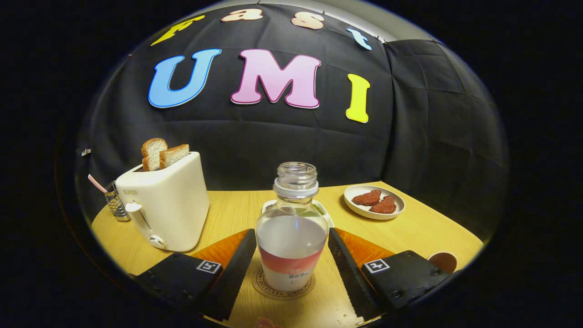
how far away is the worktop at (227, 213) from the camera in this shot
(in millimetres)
Around 336 millimetres.

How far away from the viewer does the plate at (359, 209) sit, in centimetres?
Roughly 34.6 centimetres.

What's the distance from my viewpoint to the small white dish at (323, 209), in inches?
Roughly 14.3 inches from the viewpoint.

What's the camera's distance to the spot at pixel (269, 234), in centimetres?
Estimated at 10.5 centimetres.

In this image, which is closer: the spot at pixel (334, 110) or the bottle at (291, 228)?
I'd say the bottle at (291, 228).

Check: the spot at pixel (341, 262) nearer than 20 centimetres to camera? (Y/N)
Y

